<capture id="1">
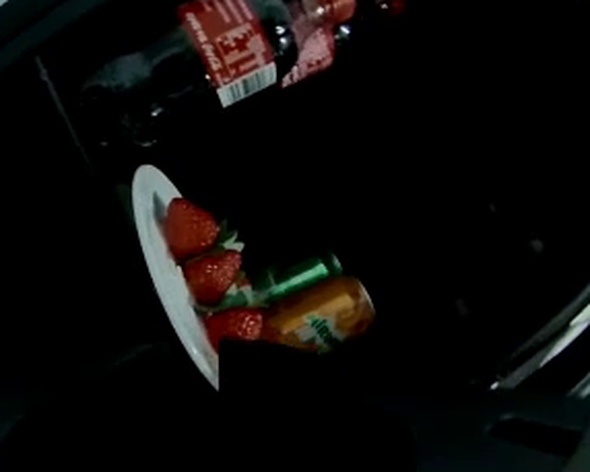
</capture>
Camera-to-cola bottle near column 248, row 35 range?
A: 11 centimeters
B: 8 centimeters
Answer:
A
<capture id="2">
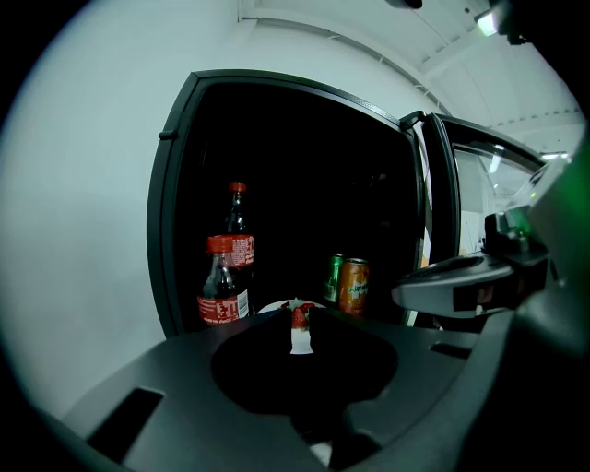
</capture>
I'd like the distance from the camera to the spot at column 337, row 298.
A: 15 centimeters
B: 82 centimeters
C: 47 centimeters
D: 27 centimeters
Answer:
D
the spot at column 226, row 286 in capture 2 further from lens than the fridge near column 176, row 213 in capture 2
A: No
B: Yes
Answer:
B
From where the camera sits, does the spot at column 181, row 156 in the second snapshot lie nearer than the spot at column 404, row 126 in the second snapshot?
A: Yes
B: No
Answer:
A
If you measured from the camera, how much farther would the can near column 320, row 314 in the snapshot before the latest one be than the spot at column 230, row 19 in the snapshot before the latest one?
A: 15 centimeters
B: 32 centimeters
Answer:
A
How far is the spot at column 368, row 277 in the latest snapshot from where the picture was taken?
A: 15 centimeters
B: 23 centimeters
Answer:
B
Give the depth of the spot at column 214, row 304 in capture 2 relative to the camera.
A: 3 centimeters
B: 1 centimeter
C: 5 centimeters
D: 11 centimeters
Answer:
D
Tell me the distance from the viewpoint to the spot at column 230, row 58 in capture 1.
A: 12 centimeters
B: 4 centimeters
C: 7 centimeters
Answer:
A
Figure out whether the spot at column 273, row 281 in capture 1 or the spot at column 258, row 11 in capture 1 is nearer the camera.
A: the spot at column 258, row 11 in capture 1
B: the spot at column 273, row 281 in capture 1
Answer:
A
